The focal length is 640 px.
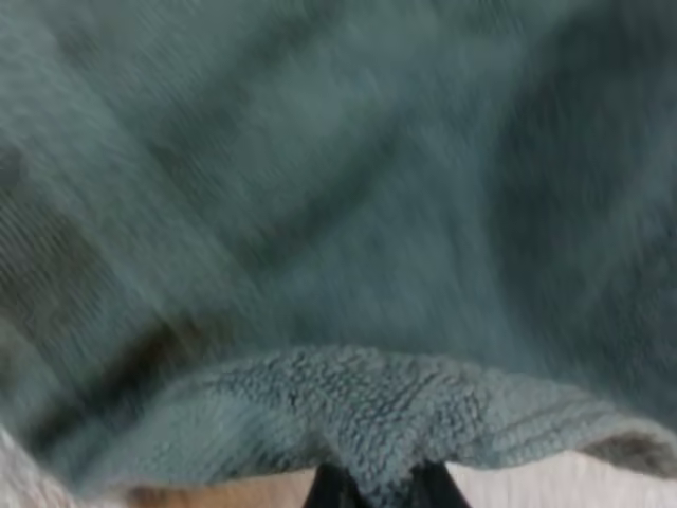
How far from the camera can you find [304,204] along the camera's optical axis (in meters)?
0.128

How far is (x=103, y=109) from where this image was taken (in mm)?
116

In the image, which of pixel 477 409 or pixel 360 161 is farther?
pixel 360 161

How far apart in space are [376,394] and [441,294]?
0.056 meters

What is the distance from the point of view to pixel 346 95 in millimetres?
130

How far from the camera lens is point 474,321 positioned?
0.140 metres

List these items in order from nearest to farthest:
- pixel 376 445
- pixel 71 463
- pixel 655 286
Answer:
pixel 376 445, pixel 71 463, pixel 655 286

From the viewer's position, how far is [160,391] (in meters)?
0.115

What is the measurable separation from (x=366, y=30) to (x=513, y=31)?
0.035m

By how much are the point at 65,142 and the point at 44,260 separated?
21 millimetres

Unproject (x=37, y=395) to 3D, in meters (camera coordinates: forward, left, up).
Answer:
(0.112, 0.054, -0.022)

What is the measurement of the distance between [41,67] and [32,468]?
7.0 centimetres

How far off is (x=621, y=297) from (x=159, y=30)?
0.115 meters

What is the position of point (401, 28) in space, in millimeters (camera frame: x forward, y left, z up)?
(135, -10, 49)

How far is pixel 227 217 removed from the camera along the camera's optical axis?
123 mm

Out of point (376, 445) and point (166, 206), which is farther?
point (166, 206)

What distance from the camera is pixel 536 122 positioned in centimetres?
14.7

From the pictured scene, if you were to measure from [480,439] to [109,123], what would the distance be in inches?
3.28

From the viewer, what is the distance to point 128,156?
117 mm

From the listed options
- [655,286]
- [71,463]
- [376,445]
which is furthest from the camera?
[655,286]

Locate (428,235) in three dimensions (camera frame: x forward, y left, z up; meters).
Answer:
(0.138, -0.016, 0.006)

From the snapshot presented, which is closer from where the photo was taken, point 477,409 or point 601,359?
point 477,409

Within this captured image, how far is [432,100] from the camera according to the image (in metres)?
0.138
